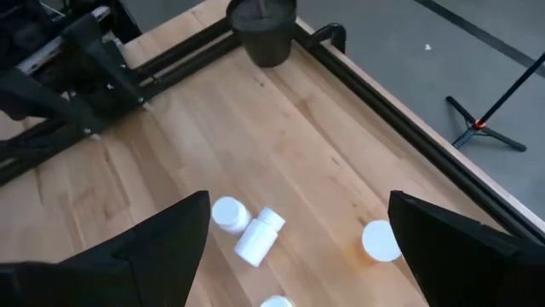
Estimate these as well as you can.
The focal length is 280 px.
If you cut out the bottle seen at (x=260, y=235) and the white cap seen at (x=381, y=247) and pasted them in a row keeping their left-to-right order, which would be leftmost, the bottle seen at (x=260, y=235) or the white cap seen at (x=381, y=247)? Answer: The bottle
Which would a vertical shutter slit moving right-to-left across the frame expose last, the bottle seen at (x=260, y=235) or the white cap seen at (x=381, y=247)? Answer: The bottle
